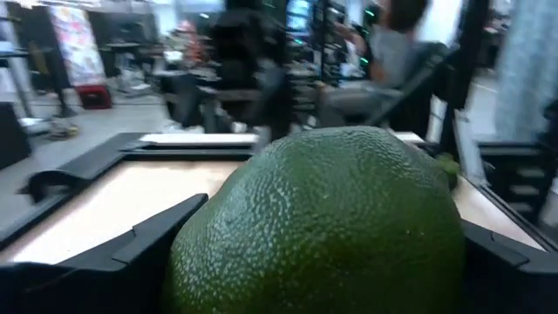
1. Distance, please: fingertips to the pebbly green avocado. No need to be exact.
approximately 5 cm
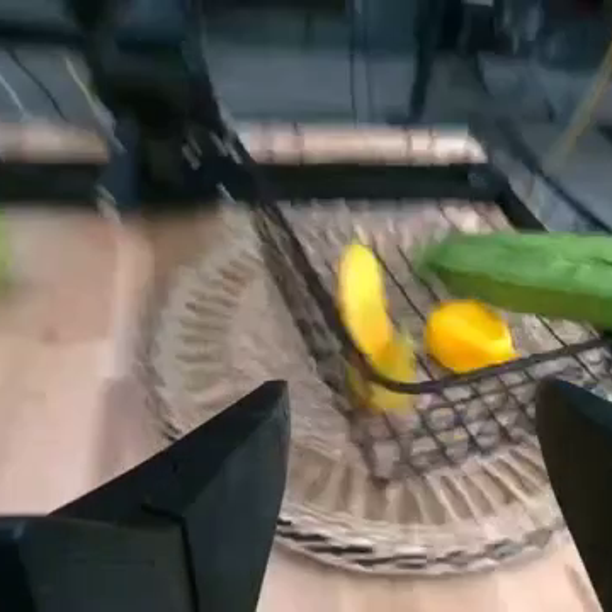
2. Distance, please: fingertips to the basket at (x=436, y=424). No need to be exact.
approximately 28 cm
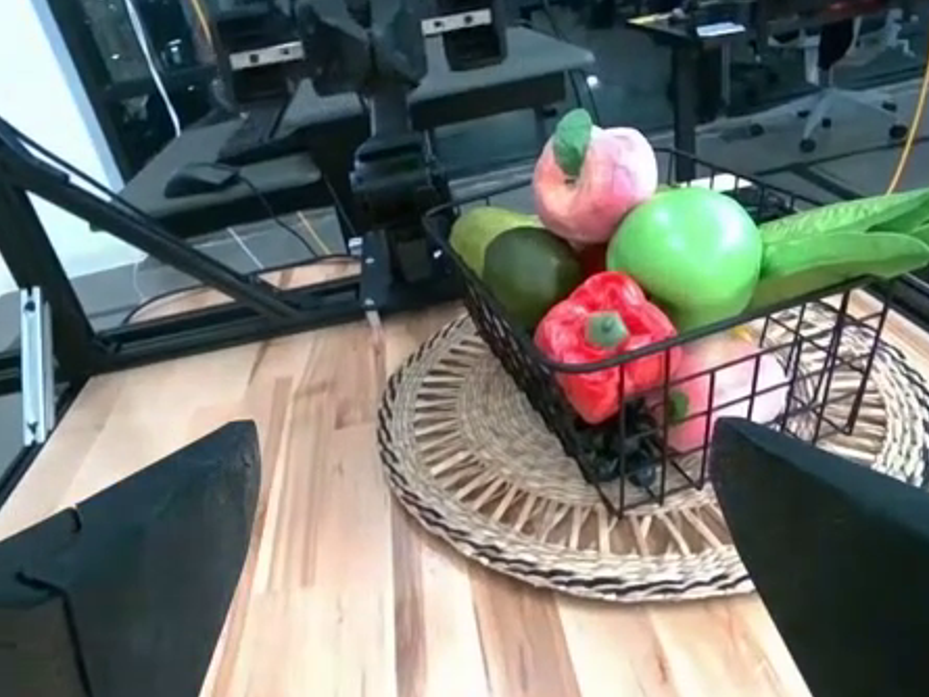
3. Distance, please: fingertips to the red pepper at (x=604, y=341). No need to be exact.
approximately 24 cm
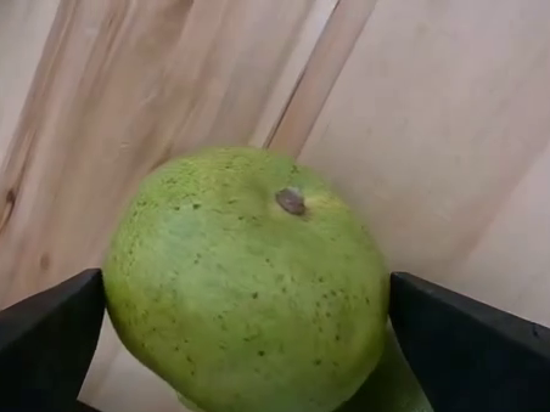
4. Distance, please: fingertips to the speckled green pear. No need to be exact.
approximately 3 cm
